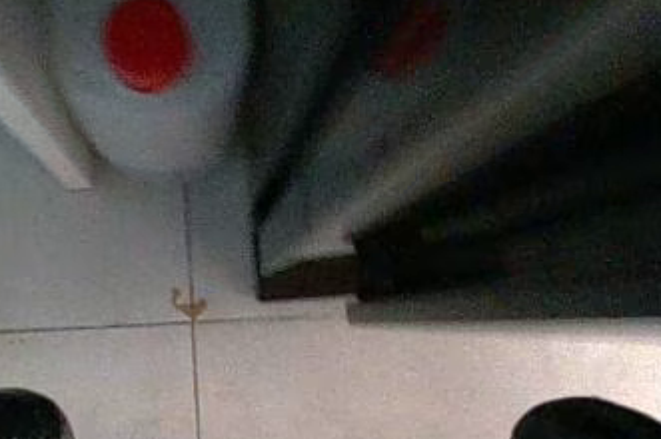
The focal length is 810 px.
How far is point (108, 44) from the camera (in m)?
0.40
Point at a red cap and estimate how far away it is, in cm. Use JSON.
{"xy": [146, 42], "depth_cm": 40.1}
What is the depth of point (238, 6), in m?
0.41
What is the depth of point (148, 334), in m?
0.61
